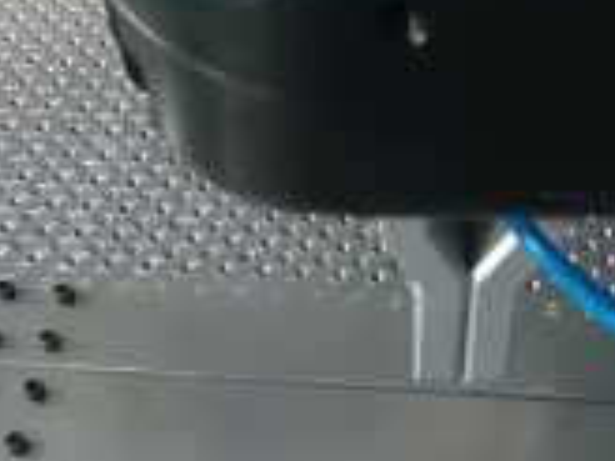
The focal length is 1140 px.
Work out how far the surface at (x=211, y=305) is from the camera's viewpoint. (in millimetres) 577 mm, roughly.
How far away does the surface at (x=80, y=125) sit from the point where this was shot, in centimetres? Roughly 67.5 cm from the viewpoint.
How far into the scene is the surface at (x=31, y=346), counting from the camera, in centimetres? That's 56.2 cm.
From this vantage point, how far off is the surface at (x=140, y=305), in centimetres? Its depth is about 57.8 cm.
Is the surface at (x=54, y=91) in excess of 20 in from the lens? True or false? true
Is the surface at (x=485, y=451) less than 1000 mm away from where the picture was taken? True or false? true
